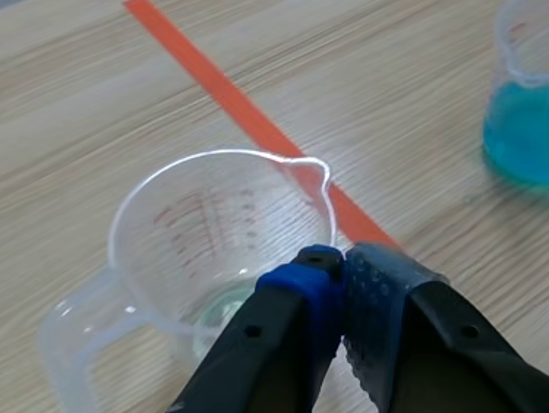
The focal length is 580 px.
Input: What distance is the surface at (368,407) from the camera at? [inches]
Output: 11
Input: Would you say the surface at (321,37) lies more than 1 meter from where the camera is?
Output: No
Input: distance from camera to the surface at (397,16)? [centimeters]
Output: 47
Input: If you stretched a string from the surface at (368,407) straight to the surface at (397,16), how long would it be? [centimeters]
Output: 32
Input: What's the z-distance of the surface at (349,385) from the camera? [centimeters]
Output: 28
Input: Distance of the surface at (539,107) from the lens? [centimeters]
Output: 30
